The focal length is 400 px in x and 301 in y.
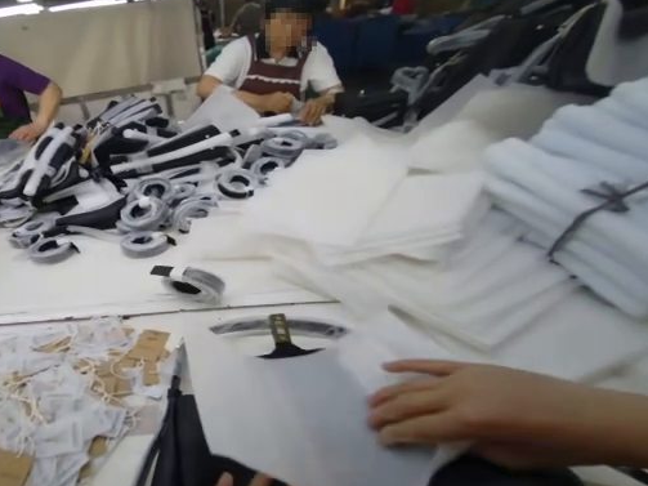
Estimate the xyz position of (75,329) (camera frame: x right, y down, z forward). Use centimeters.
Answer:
(-34.9, 16.7, 49.4)

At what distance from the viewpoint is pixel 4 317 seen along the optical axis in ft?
1.638

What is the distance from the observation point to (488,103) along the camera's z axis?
967 millimetres

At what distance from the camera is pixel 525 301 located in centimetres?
59.1

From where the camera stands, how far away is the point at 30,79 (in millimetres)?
1286

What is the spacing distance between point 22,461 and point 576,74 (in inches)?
43.46

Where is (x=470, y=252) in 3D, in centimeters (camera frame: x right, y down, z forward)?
(17.6, 2.1, 64.1)

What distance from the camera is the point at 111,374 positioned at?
0.424 m

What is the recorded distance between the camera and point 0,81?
121.7 centimetres

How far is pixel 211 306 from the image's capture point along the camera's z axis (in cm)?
57.5

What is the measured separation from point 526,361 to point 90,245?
69.0cm

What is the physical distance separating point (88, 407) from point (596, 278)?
603mm

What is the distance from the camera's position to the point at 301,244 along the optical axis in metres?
0.617

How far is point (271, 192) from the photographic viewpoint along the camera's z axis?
719 millimetres

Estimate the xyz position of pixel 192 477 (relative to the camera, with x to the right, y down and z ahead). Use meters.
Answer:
(-0.106, 0.266, 0.312)
